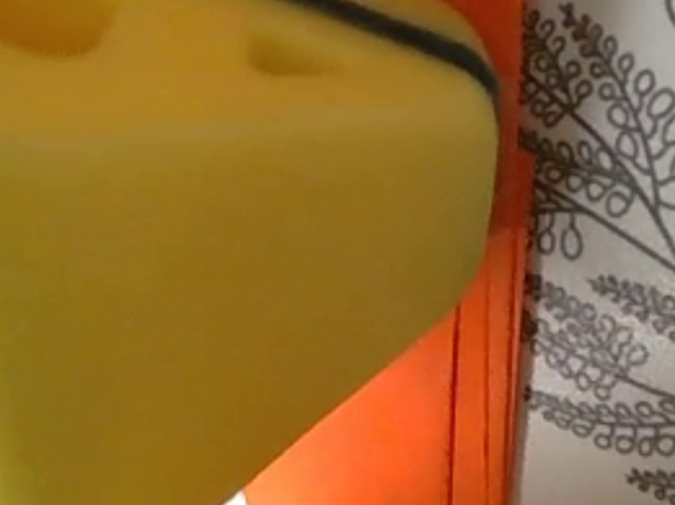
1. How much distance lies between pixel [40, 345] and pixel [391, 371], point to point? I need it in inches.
1.6 inches
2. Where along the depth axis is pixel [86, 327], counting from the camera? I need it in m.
0.045 metres
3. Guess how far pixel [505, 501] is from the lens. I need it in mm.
78 millimetres
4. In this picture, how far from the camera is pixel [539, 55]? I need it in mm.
67 millimetres
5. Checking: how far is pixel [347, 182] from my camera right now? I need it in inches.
2.1 inches
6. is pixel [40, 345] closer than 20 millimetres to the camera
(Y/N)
N
